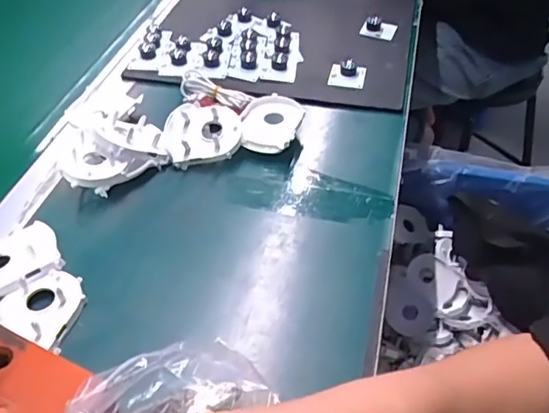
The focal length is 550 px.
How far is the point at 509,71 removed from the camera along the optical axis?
1.039m

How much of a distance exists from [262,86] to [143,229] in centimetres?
25.7

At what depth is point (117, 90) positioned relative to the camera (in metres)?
0.664

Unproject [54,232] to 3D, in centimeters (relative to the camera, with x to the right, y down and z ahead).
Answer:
(-19.9, 2.3, 49.6)

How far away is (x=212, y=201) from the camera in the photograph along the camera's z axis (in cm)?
55.5

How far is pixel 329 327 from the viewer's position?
0.452m

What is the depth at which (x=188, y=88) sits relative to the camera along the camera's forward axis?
0.664m

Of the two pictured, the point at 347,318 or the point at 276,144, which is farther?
the point at 276,144

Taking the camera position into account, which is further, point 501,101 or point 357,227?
point 501,101

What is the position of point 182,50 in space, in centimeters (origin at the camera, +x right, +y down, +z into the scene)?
(-12.0, -20.5, 71.8)

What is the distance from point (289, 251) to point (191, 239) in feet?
0.306

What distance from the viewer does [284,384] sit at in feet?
1.375

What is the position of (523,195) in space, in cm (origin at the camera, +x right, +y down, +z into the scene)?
(36.2, -1.6, 79.7)

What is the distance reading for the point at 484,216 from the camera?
0.769m

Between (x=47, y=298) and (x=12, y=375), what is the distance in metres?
0.129

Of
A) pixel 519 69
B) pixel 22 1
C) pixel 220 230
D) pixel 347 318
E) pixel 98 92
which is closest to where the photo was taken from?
pixel 347 318

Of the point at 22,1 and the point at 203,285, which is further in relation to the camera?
the point at 22,1

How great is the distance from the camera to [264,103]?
62.4cm

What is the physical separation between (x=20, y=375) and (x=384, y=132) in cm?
43.3

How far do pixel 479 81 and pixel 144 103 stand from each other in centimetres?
69.0

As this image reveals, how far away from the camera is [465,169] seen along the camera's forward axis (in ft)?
2.664

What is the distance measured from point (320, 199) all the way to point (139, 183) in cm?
18.9

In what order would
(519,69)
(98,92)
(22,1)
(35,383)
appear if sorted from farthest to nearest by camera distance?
(22,1) > (519,69) > (98,92) > (35,383)
